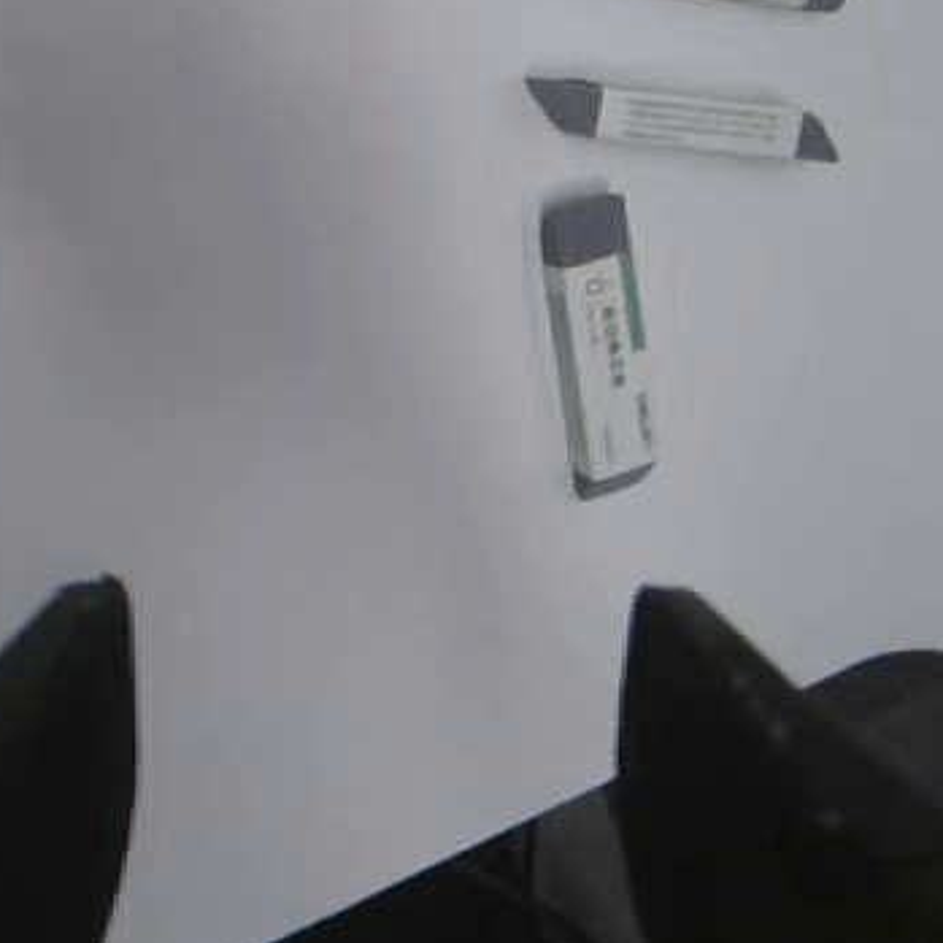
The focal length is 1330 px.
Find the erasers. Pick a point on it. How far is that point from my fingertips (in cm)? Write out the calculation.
Where the fingertips would meet: at (373, 680), depth: about 12.0 cm
Erasers: at (606, 339), depth: about 26.2 cm
Forward = object depth - fingertip depth = 26.2 - 12.0 = 14.2 cm
Right of the fingertips: about 4.9 cm
Down from the fingertips: about -3.0 cm
Distance = sqrt(forward^2 + right^2 + down^2) = sqrt(14.2^2 + 4.9^2 + (-3.0)^2) = 15.3 cm
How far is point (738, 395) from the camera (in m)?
0.287
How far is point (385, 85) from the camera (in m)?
0.242
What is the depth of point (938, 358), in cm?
30.3
